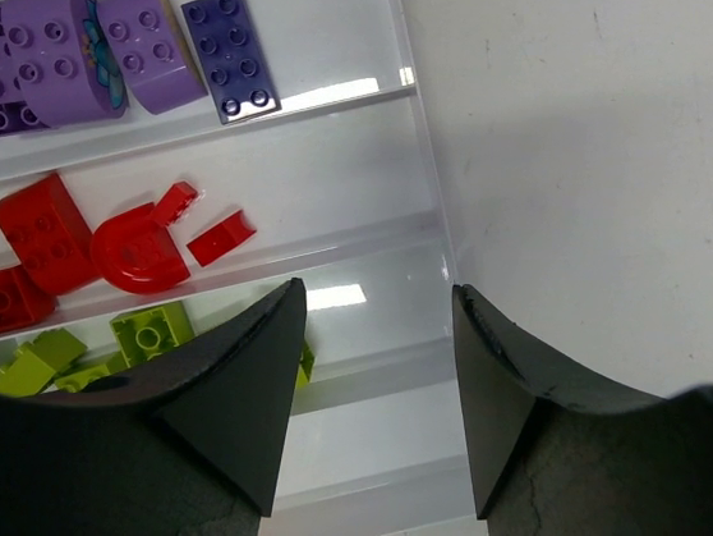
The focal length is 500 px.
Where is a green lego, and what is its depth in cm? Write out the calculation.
Location: (42, 357)
Edge pixels: (20, 345), (50, 380)
Size in the image = sqrt((50 - 20)^2 + (380 - 345)^2) = 46 px
Actual size: about 2.5 cm
Depth = focal length * actual size / size in the image = 500 * 2.5 / 46 = 27.2 cm
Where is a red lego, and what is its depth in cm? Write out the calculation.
Location: (42, 223)
Edge pixels: (23, 189), (78, 287)
Size in the image = sqrt((78 - 23)^2 + (287 - 189)^2) = 112 px
Actual size: about 5.9 cm
Depth = focal length * actual size / size in the image = 500 * 5.9 / 112 = 26.3 cm
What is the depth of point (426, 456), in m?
0.325
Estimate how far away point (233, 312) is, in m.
0.297
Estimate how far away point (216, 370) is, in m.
0.082
